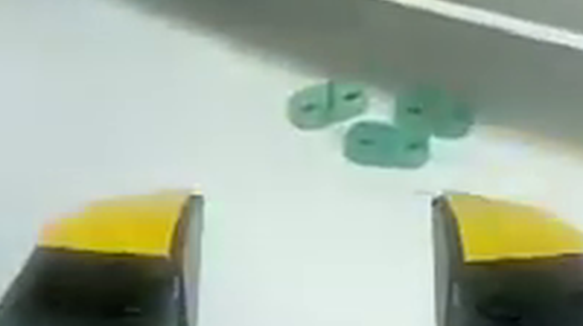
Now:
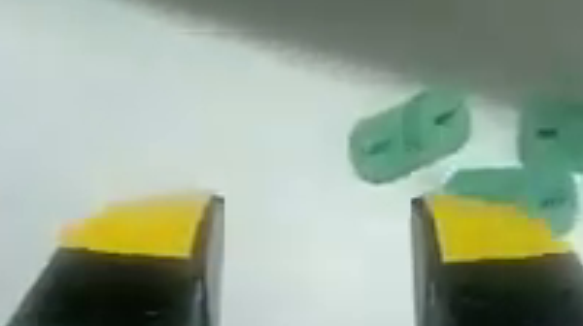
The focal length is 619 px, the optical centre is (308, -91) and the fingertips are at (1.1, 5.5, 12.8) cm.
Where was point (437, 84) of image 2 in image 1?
[348, 78]
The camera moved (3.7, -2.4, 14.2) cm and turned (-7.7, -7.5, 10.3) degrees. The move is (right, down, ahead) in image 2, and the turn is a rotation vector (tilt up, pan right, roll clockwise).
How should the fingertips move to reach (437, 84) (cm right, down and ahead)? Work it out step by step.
Match in image 1: (348, 78)
Lens distortion: small
Without the rotation = (348, 78) rotated by (7.7, 7.5, -10.3) degrees = (450, -23)
Disparity in y = -23 - 84 = -107 px
Pixels from centre = -23 - (-91) = 68 px
Depth = (focal length * move down - pixels from centre * move ahead) / disparity = (619 * (-2.4) - 68 * 14.2) / (-107) = (-1485.6 - 965.6) / (-107) = -2451.2 / (-107) = 22.9 cm
Right of the camera ≈ 5.0 cm
Down from the camera ≈ 6.8 cm
From the fingertips = (right, down, depth) - fingertips = (5.0, 6.8, 22.9) - (1.1, 5.5, 12.8) = (3.9, 1.3, 10.1) cm
Is that point where the fingertips would close? no
